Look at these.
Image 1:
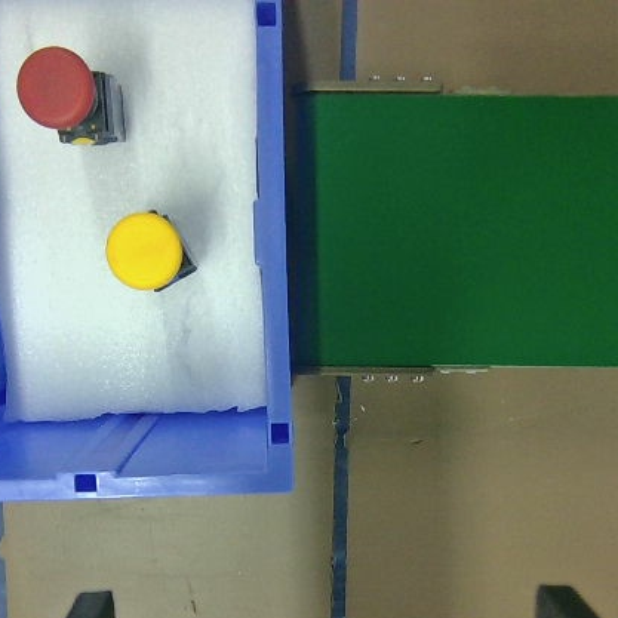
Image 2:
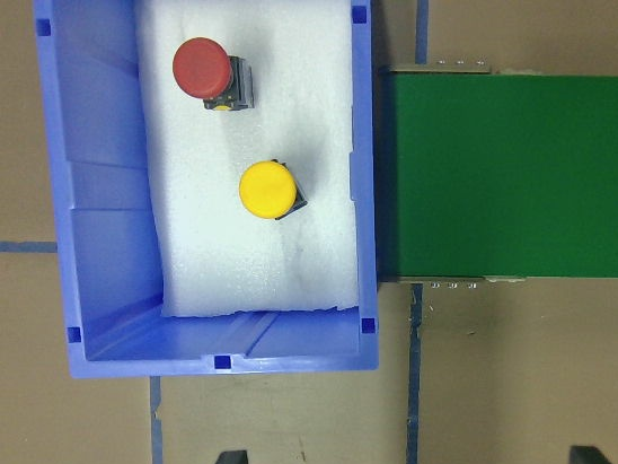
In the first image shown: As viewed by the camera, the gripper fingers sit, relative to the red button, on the right.
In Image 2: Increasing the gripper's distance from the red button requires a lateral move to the right.
